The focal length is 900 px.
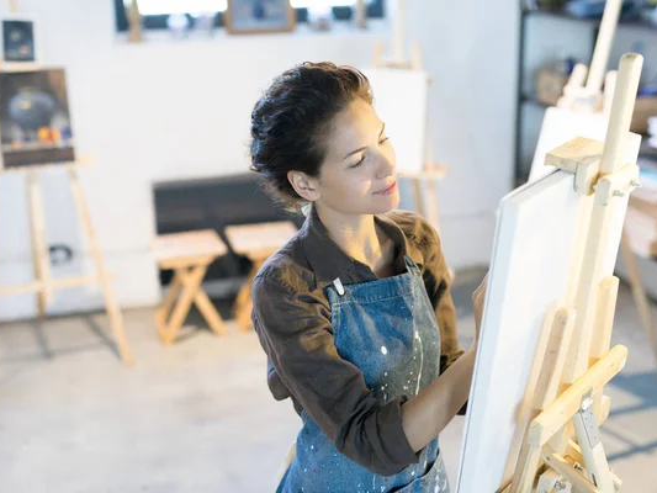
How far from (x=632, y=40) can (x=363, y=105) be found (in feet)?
11.6

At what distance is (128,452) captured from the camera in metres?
3.40

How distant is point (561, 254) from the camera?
131cm

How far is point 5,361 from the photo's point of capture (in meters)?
4.17

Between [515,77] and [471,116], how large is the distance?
32 centimetres

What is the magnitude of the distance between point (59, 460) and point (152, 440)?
347mm

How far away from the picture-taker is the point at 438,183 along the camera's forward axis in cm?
497

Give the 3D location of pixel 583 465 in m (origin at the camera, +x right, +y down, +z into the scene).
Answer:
(0.42, 0.36, 1.48)

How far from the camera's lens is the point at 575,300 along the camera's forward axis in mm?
1397

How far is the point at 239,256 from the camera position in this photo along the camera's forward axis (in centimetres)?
482

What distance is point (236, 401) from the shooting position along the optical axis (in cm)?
375

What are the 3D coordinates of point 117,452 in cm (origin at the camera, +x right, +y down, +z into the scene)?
(-79, 78, 340)

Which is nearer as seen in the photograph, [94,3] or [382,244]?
[382,244]

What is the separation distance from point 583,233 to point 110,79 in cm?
349

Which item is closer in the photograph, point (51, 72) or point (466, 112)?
point (51, 72)

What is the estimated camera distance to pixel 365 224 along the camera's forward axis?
156 centimetres

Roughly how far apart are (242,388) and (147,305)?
1.15 metres

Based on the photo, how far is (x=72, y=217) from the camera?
4.55 meters

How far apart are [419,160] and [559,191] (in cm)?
265

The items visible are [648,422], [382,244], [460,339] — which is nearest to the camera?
[382,244]

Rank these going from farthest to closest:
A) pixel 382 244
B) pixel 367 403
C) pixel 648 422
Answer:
pixel 648 422 > pixel 382 244 > pixel 367 403

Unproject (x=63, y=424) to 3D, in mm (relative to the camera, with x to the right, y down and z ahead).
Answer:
(-1062, 714, 3609)

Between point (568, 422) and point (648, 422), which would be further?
point (648, 422)
